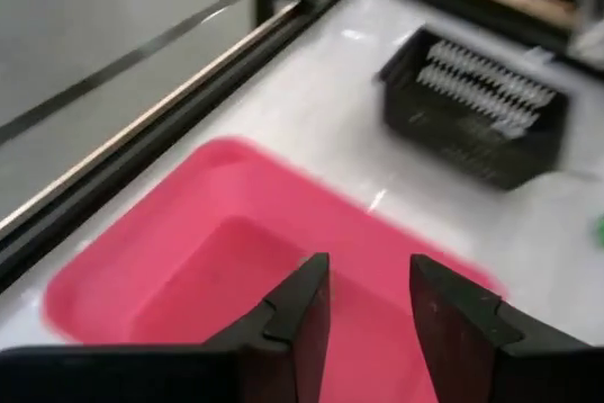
What is the fingertip distance to the pink rectangular plastic bin located at 183,265?
A. 2.9 inches
B. 6.4 inches
=> B.
